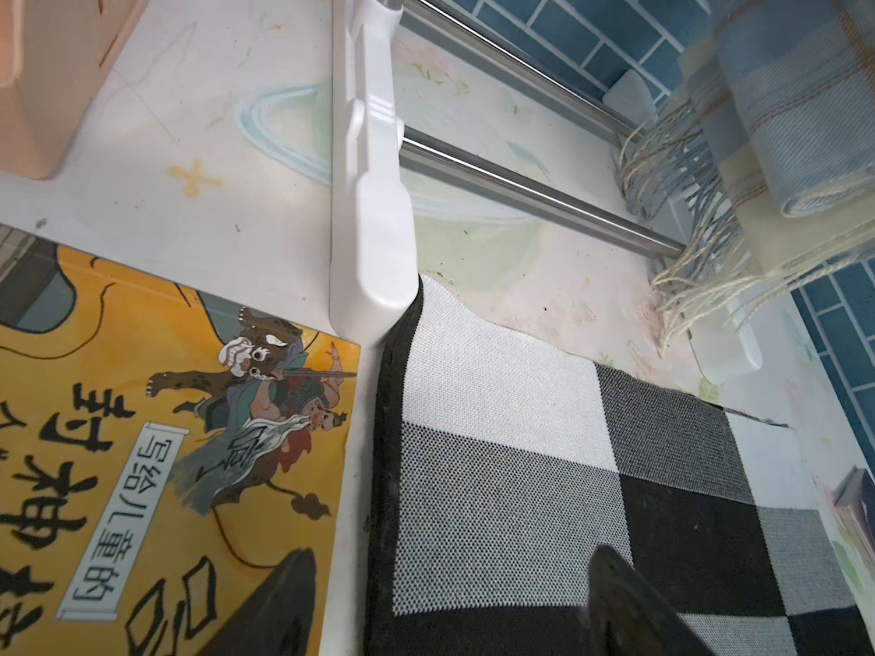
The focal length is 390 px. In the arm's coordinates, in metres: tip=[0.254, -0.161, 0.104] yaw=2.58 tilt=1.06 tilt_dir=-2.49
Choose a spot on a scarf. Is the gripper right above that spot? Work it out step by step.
Scarf: at (510, 471)
Going straight down, the gripper lands at: (339, 555)
Error right in the picture ≈ 0.088 m
Error up in the picture ≈ 0.037 m
Picture right, in the arm's axes = (cos(yaw), sin(yaw)) = (cos(2.58), sin(2.58)) = (-0.846, 0.533)
Picture up, in the arm's axes = (-sin(yaw), cos(yaw)) = (-0.533, -0.846)
Move = error right × picture right + error up × picture up = 0.088 × (-0.846, 0.533) + 0.037 × (-0.533, -0.846) = (-0.094, 0.016) m
New position = tip + move = (0.254, -0.161) + (-0.094, 0.016) = (0.160, -0.145) m
Length of the move = √((-0.094)² + 0.016²) = 0.095 m
Lined up (within 0.02 m)? 0.095 ≥ 0.02, so no
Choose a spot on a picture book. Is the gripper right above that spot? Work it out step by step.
Picture book: at (55, 411)
Going straight down, the gripper lands at: (339, 555)
Error right in the picture ≈ -0.103 m
Error up in the picture ≈ 0.039 m
Picture right, in the arm's axes = (cos(yaw), sin(yaw)) = (cos(2.58), sin(2.58)) = (-0.846, 0.533)
Picture up, in the arm's axes = (-sin(yaw), cos(yaw)) = (-0.533, -0.846)
Move = error right × picture right + error up × picture up = -0.103 × (-0.846, 0.533) + 0.039 × (-0.533, -0.846) = (0.066, -0.088) m
New position = tip + move = (0.254, -0.161) + (0.066, -0.088) = (0.320, -0.249) m
Length of the move = √(0.066² + (-0.088)²) = 0.110 m
Lined up (within 0.02 m)? 0.110 ≥ 0.02, so no
